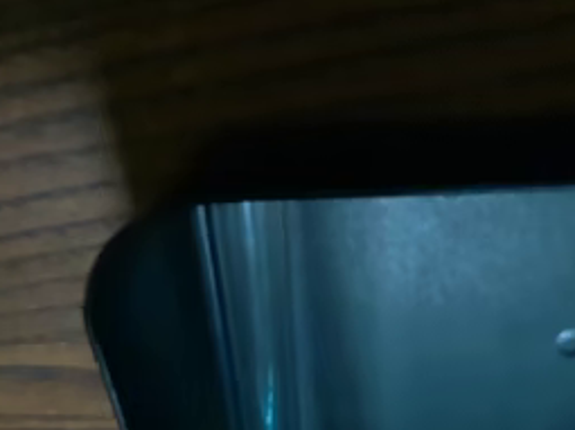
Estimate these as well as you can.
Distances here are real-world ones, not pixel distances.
<question>What is the distance between pixel (x=89, y=417) and pixel (x=156, y=68), measured point to point?</question>
<answer>The straight-line distance between pixel (x=89, y=417) and pixel (x=156, y=68) is 9.0 cm.</answer>
<question>Say how far pixel (x=43, y=79) is from pixel (x=497, y=91).</question>
<answer>Going straight from pixel (x=43, y=79) to pixel (x=497, y=91) covers 8.3 cm.</answer>
<question>does the camera sit more than 6 cm from pixel (x=497, y=91)</question>
<answer>Yes</answer>
<question>Pixel (x=470, y=217) is how far from the camera?</question>
<answer>Seen from the camera, pixel (x=470, y=217) lies at a depth of 14.8 cm.</answer>
<question>Depth reading at pixel (x=62, y=7)?</question>
<answer>The distance between the lens and pixel (x=62, y=7) is 13.3 cm.</answer>
<question>How far away does pixel (x=156, y=68) sit from the point where this was shot?</question>
<answer>Pixel (x=156, y=68) has a depth from the camera of 13.7 cm.</answer>
